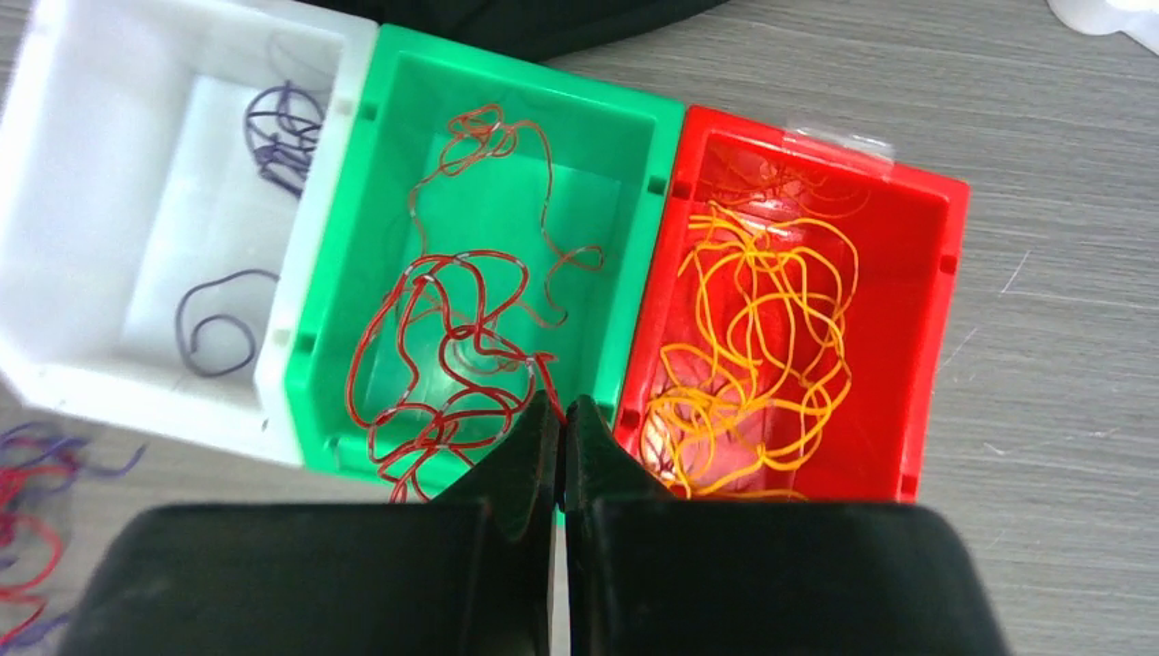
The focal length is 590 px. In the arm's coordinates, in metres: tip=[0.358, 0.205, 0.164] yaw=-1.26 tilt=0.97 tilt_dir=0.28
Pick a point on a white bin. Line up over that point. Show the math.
White bin: pixel (84, 387)
Where the gripper would land: (548, 400)
Gap right in the picture ~ -0.195 m
Gap up in the picture ~ 0.006 m
Picture right, in the arm's axes = (cos(yaw), sin(yaw)) = (cos(-1.26), sin(-1.26)) = (0.306, -0.952)
Picture up, in the arm's axes = (-sin(yaw), cos(yaw)) = (0.952, 0.306)
Move = gap right * picture right + gap up * picture up = -0.195 * (0.306, -0.952) + 0.006 * (0.952, 0.306) = (-0.054, 0.187) m
Target = tip + move = (0.358, 0.205) + (-0.054, 0.187) = (0.304, 0.392) m
Length of the move = sqrt((-0.054)**2 + 0.187**2) = 0.195 m
Lined up before moving (within 0.02 m)? 0.195 >= 0.02, so no
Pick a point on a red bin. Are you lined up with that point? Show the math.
Red bin: pixel (947, 274)
Where the gripper would land: (548, 400)
Gap right in the picture ~ 0.156 m
Gap up in the picture ~ 0.051 m
Picture right, in the arm's axes = (cos(yaw), sin(yaw)) = (cos(-1.26), sin(-1.26)) = (0.306, -0.952)
Picture up, in the arm's axes = (-sin(yaw), cos(yaw)) = (0.952, 0.306)
Move = gap right * picture right + gap up * picture up = 0.156 * (0.306, -0.952) + 0.051 * (0.952, 0.306) = (0.096, -0.133) m
Target = tip + move = (0.358, 0.205) + (0.096, -0.133) = (0.454, 0.072) m
Length of the move = sqrt(0.096**2 + (-0.133)**2) = 0.164 m
Lined up (within 0.02 m)? 0.164 >= 0.02, so no
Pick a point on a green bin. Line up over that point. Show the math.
Green bin: pixel (507, 71)
Where the gripper would land: (548, 400)
Gap right in the picture ~ -0.018 m
Gap up in the picture ~ 0.126 m
Picture right, in the arm's axes = (cos(yaw), sin(yaw)) = (cos(-1.26), sin(-1.26)) = (0.306, -0.952)
Picture up, in the arm's axes = (-sin(yaw), cos(yaw)) = (0.952, 0.306)
Move = gap right * picture right + gap up * picture up = -0.018 * (0.306, -0.952) + 0.126 * (0.952, 0.306) = (0.114, 0.056) m
Target = tip + move = (0.358, 0.205) + (0.114, 0.056) = (0.472, 0.261) m
Length of the move = sqrt(0.114**2 + 0.056**2) = 0.127 m
Lined up before moving (within 0.02 m)? 0.127 >= 0.02, so no
